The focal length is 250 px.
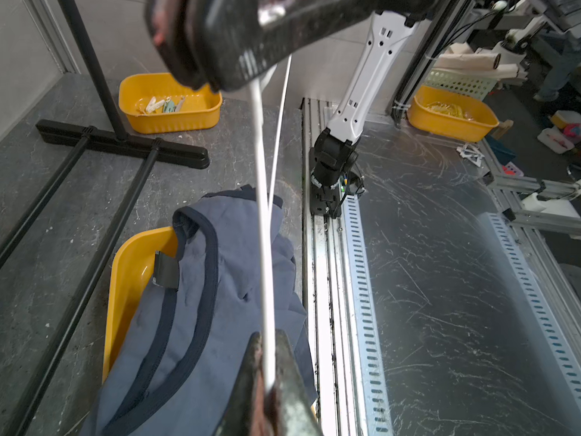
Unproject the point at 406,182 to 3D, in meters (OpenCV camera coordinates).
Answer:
(0.302, -0.088, 0.689)

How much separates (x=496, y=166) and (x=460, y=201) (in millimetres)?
214

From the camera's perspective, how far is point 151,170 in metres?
0.549

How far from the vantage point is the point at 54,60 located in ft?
2.079

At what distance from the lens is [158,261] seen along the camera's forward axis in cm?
29.2

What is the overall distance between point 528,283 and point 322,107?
2.118 feet

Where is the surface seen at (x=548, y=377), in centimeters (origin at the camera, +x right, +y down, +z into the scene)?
(45.0, 26.1, 49.8)

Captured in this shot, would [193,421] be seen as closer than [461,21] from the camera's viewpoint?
Yes

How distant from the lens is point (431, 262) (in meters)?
0.573

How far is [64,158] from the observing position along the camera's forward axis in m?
0.512

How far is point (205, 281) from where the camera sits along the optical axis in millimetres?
299

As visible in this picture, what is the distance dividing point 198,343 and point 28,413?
268 millimetres

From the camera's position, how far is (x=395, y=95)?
2.596 feet

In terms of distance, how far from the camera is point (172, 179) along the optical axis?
548mm

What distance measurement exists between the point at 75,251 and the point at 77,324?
0.411 feet

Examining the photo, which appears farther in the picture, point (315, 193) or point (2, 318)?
point (315, 193)

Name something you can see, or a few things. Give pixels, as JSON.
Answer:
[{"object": "wire", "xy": [259, 187]}]

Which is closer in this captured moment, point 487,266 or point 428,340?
point 428,340
